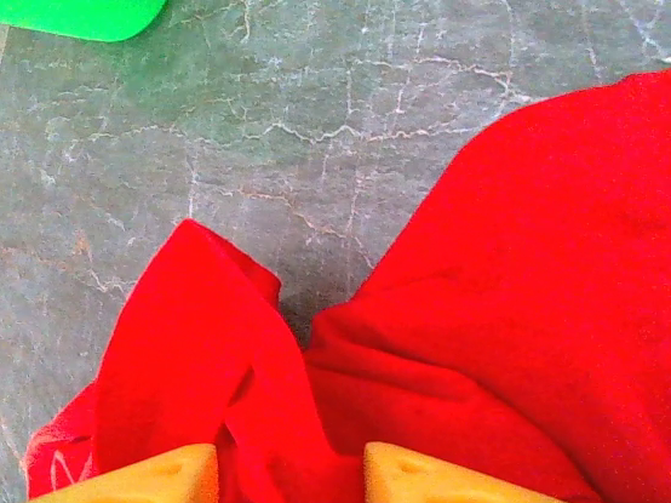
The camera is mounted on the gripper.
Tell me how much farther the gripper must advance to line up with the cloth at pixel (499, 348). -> around 1.2cm
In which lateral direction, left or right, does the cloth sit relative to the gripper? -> right
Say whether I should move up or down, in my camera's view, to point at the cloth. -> up
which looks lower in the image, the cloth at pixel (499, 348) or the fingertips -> the fingertips
